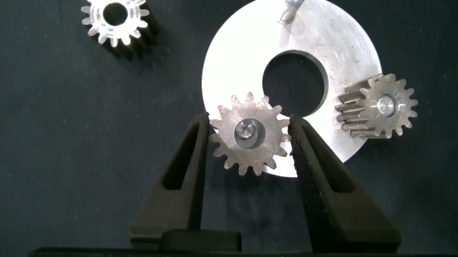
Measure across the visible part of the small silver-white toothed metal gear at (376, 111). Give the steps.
Actual size ≈ 4.2 cm
Edges: (376, 75), (376, 137)
Size in pixels = 137 - 75 = 62 px
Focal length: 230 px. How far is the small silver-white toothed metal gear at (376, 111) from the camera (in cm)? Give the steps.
Distance from the camera = focal length · actual size / size in pixels = 230 · 4.2 / 62 = 15.6 cm
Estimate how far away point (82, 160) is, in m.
0.165
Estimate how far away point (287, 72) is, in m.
0.179
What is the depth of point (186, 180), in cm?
15.8
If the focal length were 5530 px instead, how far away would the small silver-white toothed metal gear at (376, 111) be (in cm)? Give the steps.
Distance from the camera = focal length · actual size / size in pixels = 5530 · 4.2 / 62 = 374.6 cm
